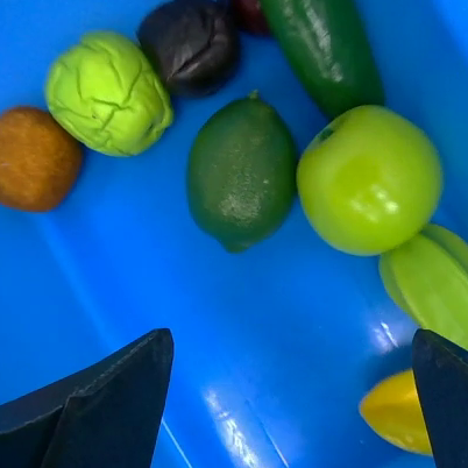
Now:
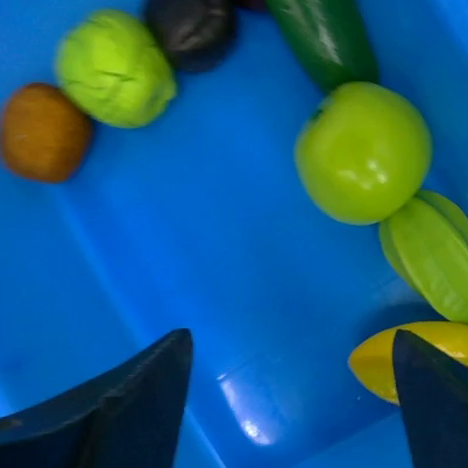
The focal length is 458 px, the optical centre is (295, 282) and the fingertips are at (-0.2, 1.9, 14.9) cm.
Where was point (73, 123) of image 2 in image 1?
[62, 151]
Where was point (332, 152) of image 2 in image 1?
[338, 178]
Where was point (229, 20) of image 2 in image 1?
[232, 46]
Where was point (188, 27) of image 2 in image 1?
[187, 53]
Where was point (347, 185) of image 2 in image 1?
[352, 215]
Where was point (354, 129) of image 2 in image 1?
[361, 154]
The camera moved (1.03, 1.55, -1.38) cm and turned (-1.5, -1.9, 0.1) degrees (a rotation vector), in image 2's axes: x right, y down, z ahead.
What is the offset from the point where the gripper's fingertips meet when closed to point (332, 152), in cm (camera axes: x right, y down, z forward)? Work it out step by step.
Match in image 1: (338, 178)
Lens distortion: small
Without the rotation = (338, 178) rotated by (1.5, 1.9, -0.1) degrees = (354, 165)
Shift in x = 354 - 332 = 22 px
Pixels from centre = 354 - 295 = 59 px
Depth = (focal length · move right - pixels from centre · move ahead) / shift = (458 · 1.03 - 59 · (-1.38)) / 22 = (471.74 - (-81.42)) / 22 = 553.16 / 22 = 25.1 cm
Right of the camera = (x - centre x) · depth / focal length = (332 - 295) · 25.1 / 458 = 2.0 cm
Down from the camera = (y - centre y) · depth / focal length = (152 - 282) · 25.1 / 458 = -7.1 cm
From the fingertips = (right, down, depth) - fingertips = (2.0, -7.1, 25.1) - (-0.2, 1.9, 14.9) = (2.2, -9.0, 10.2) cm
If I closed now, would that point be between the fingertips? no
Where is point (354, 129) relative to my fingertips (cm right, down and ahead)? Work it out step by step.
Match in image 1: (361, 154)
Lens distortion: small
Without the rotation = (361, 154) rotated by (1.5, 1.9, -0.1) degrees = (377, 140)
Shift in x = 377 - 354 = 23 px
Pixels from centre = 377 - 295 = 82 px
Depth = (focal length · move right - pixels from centre · move ahead) / shift = (458 · 1.03 - 82 · (-1.38)) / 23 = (471.74 - (-113.16)) / 23 = 584.9 / 23 = 25.4 cm
Right of the camera = (x - centre x) · depth / focal length = (354 - 295) · 25.4 / 458 = 3.3 cm
Down from the camera = (y - centre y) · depth / focal length = (129 - 282) · 25.4 / 458 = -8.5 cm
From the fingertips = (right, down, depth) - fingertips = (3.3, -8.5, 25.4) - (-0.2, 1.9, 14.9) = (3.5, -10.4, 10.5) cm
If I closed now, would that point be between the fingertips? no
